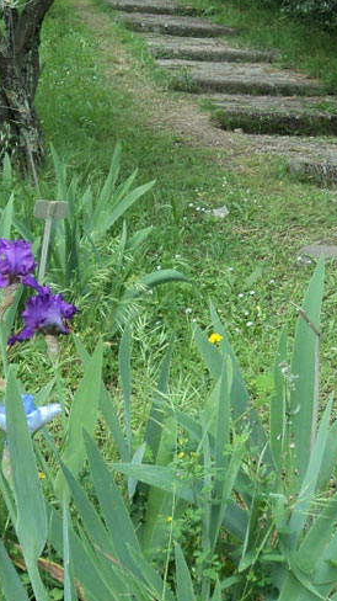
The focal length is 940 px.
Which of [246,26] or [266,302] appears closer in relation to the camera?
[266,302]

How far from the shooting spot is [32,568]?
1367 millimetres

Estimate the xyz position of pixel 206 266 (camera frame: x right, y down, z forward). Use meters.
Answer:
(0.14, -0.13, 3.64)

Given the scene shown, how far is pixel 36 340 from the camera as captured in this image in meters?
2.55

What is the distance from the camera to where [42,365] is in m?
2.69

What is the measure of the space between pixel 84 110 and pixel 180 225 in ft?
6.58

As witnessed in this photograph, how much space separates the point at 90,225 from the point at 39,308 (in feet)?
5.48

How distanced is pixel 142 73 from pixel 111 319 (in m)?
4.81

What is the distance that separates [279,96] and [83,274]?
4339 millimetres

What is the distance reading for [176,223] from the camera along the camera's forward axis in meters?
4.07

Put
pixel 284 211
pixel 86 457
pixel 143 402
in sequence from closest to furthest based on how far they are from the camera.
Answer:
1. pixel 86 457
2. pixel 143 402
3. pixel 284 211

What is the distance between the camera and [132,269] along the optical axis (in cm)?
325

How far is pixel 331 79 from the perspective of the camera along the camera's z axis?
730 centimetres

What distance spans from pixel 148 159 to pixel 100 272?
215cm

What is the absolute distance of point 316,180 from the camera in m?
5.13

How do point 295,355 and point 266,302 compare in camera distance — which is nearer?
point 295,355

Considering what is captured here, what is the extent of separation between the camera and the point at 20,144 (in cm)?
431

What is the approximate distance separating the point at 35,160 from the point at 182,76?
3.16m

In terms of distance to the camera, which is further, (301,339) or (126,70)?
(126,70)

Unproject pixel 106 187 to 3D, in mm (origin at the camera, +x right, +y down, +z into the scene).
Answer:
(-212, -384, 3189)

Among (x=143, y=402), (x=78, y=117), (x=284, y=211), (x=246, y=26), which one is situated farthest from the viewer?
(x=246, y=26)

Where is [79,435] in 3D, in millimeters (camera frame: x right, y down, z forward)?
(-154, 227, 1649)

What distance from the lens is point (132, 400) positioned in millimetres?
2561
